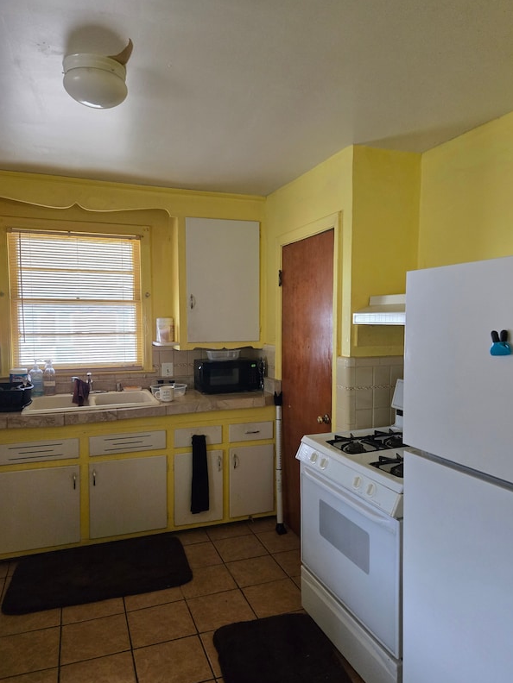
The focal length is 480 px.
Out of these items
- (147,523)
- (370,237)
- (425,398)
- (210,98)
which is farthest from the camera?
(147,523)

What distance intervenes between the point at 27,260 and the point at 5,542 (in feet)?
6.06

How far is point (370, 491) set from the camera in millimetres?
1828

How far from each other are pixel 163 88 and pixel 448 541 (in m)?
1.91

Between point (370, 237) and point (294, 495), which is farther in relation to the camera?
point (294, 495)

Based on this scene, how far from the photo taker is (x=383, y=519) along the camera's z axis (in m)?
1.75

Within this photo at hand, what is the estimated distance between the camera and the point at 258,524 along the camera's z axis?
3465 mm

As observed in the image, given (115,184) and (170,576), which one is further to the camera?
(115,184)

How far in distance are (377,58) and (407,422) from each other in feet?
4.13

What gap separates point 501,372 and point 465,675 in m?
0.88

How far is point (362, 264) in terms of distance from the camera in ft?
8.53

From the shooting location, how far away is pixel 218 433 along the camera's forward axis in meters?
3.36

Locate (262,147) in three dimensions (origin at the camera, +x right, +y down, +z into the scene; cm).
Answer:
(3, -104, 261)

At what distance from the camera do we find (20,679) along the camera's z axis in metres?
2.02

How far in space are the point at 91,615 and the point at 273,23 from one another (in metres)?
2.71

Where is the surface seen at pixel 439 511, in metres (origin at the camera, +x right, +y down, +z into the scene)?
(0.54, 0.51, 1.42)

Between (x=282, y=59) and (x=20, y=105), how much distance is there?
117 centimetres

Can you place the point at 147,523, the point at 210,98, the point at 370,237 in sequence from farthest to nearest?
the point at 147,523 → the point at 370,237 → the point at 210,98

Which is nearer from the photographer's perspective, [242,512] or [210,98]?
[210,98]

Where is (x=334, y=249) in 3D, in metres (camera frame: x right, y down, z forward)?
(0.44, -0.51, 2.70)

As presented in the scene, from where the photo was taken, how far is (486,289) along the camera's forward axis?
1.26 m

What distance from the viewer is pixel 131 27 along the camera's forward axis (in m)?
1.51

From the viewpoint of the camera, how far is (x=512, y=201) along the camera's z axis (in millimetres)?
2115
